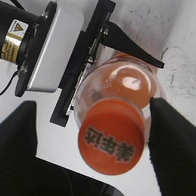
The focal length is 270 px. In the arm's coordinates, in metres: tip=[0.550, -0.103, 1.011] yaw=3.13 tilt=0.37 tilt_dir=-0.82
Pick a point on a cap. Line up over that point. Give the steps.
Cap: at (112, 135)
Spot straight below the gripper: (93, 120)
Gap right in the image ≈ 0.010 m
Gap up in the image ≈ -0.002 m
Image right, in the arm's axes = (cos(yaw), sin(yaw)) = (cos(3.13), sin(3.13)) = (-1.000, 0.012)
Image up, in the arm's axes = (-sin(yaw), cos(yaw)) = (-0.012, -1.000)
Move = gap right × image right + gap up × image up = 0.010 × (-1.000, 0.012) + (-0.002) × (-0.012, -1.000) = (-0.010, 0.002) m
Target = tip + move = (0.550, -0.103) + (-0.010, 0.002) = (0.540, -0.101) m
Distance to move = √((-0.010)² + 0.002²) = 0.010 m
Lined up already (within 0.02 m)? 0.010 < 0.02, so yes
